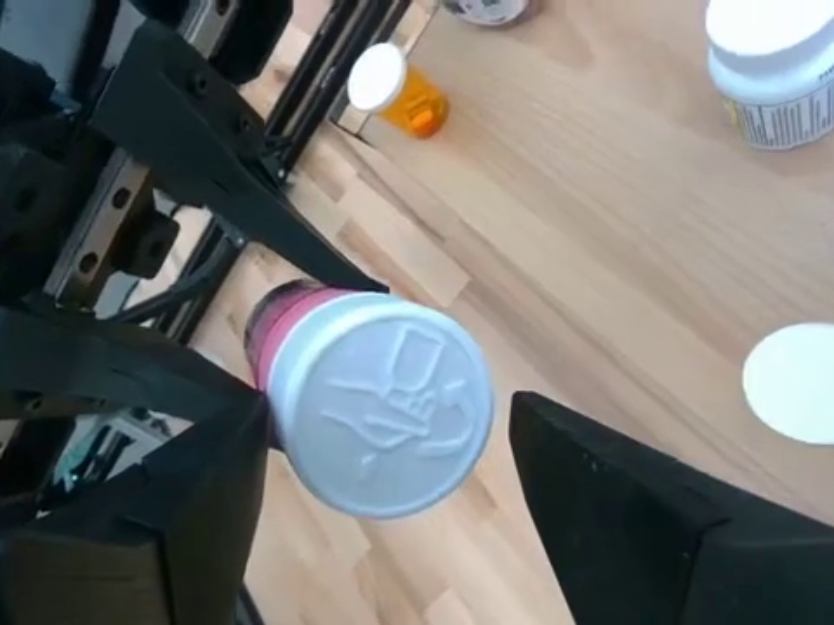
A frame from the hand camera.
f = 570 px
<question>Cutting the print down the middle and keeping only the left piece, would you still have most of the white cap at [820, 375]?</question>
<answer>No</answer>
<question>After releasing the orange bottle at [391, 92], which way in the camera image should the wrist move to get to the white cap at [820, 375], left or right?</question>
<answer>Right</answer>
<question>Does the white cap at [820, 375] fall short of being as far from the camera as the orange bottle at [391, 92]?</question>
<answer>Yes</answer>
